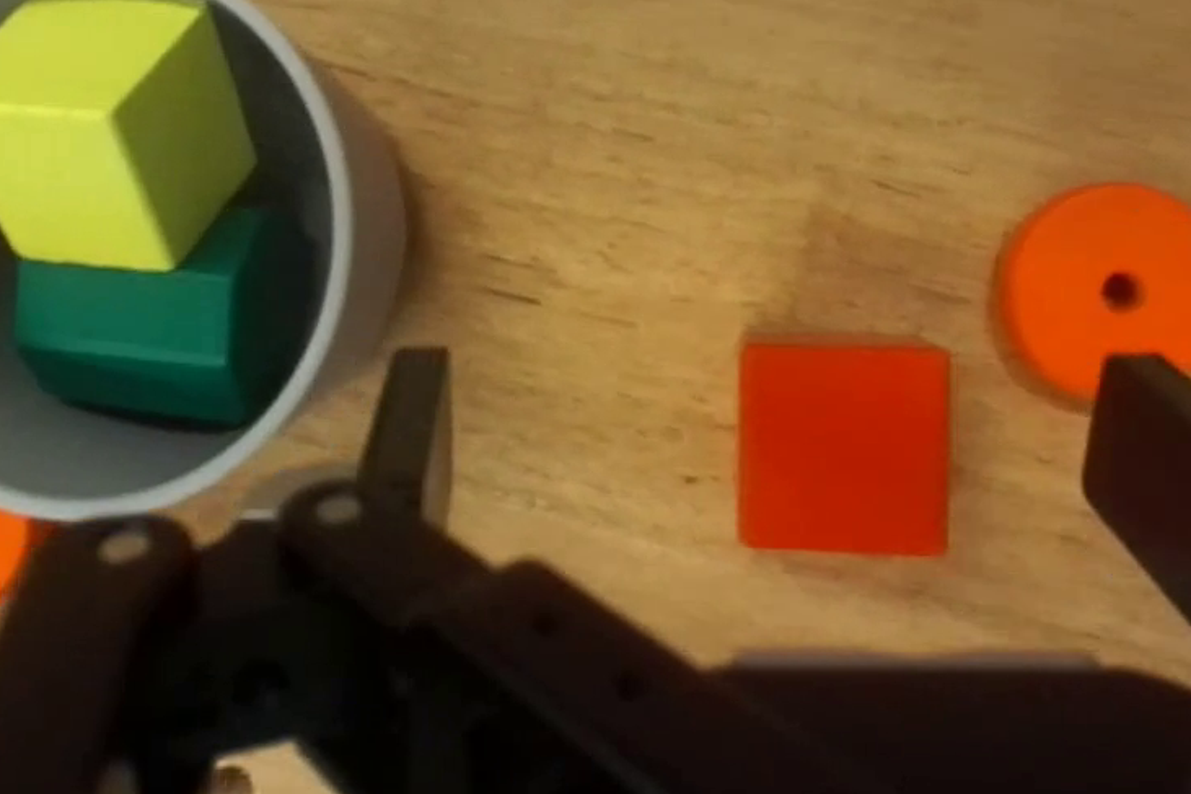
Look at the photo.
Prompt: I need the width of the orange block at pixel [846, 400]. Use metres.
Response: 0.032

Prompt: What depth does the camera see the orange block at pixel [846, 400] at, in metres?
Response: 0.189

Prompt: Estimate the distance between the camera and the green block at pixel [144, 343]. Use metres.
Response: 0.196

